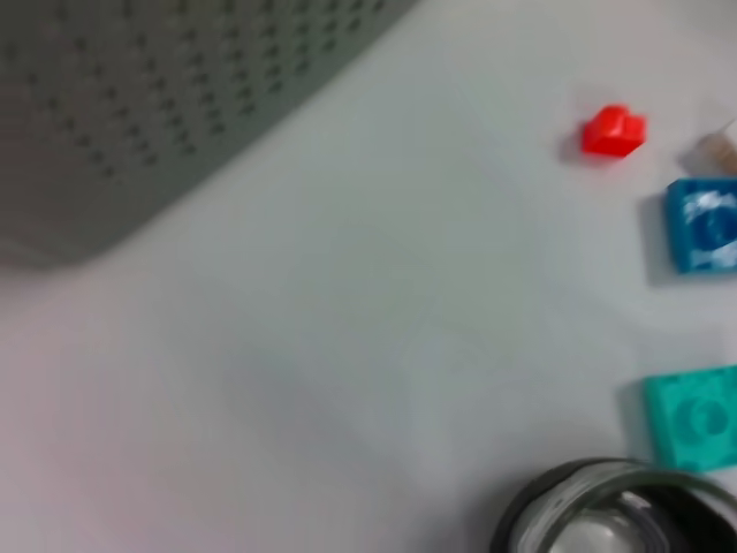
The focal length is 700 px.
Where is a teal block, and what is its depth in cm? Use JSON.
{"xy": [692, 406], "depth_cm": 22.5}
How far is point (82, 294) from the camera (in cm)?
22.3
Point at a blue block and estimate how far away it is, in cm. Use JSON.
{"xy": [699, 204], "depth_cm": 23.7}
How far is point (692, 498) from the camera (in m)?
0.191
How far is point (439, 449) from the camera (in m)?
0.224
